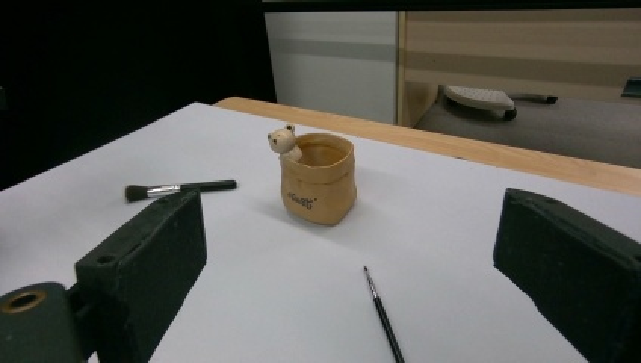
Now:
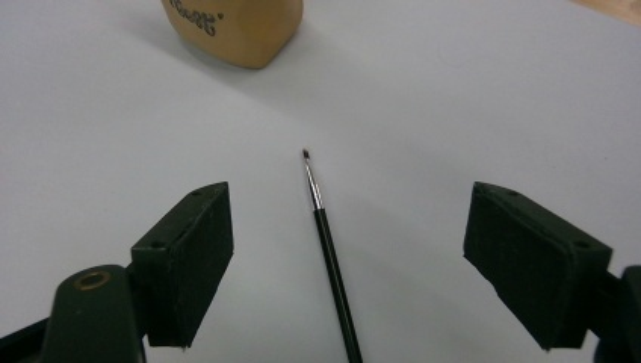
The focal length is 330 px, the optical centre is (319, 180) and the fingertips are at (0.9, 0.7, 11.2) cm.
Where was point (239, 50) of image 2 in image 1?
[324, 216]
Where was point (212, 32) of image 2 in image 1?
[310, 207]
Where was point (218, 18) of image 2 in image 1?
[314, 200]
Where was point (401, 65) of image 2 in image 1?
[420, 217]
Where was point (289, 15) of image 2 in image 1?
[350, 195]
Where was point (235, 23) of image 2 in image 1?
[323, 202]
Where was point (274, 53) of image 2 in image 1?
[342, 216]
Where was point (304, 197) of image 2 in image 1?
[367, 292]
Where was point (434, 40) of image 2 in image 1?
[440, 201]
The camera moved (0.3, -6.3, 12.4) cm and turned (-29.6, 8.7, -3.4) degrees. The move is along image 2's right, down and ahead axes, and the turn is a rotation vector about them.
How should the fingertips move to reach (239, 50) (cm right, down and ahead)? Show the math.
Same point in image 1: (324, 216)
Lens distortion: small
Corrected for the turn = (324, 216) rotated by (29.6, -8.7, 3.4) degrees = (274, 35)
Shift in x = 274 - 239 = 35 px
Pixels from centre = 274 - 319 = -45 px
Depth = (focal length * move right - pixels from centre * move ahead) / shift = (330 * 0.3 - (-45) * 12.4) / 35 = (99 - (-558)) / 35 = 657 / 35 = 18.8 cm
Right of the camera = (x - centre x) * depth / focal length = (239 - 319) * 18.8 / 330 = -4.6 cm
Down from the camera = (y - centre y) * depth / focal length = (50 - 180) * 18.8 / 330 = -7.4 cm
From the fingertips = (right, down, depth) - fingertips = (-4.6, -7.4, 18.8) - (0.9, 0.7, 11.2) = (-5.5, -8.1, 7.6) cm
Is that point where the fingertips would close? no
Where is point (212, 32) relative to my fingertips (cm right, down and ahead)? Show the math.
Same point in image 1: (310, 207)
Lens distortion: small
Corrected for the turn = (310, 207) rotated by (29.6, -8.7, 3.4) degrees = (258, 23)
Shift in x = 258 - 212 = 46 px
Pixels from centre = 258 - 319 = -61 px
Depth = (focal length * move right - pixels from centre * move ahead) / shift = (330 * 0.3 - (-61) * 12.4) / 46 = (99 - (-756.4)) / 46 = 855.4 / 46 = 18.6 cm
Right of the camera = (x - centre x) * depth / focal length = (212 - 319) * 18.6 / 330 = -6.0 cm
Down from the camera = (y - centre y) * depth / focal length = (32 - 180) * 18.6 / 330 = -8.3 cm
From the fingertips = (right, down, depth) - fingertips = (-6.0, -8.3, 18.6) - (0.9, 0.7, 11.2) = (-6.9, -9.0, 7.4) cm
Is that point where the fingertips would close? no
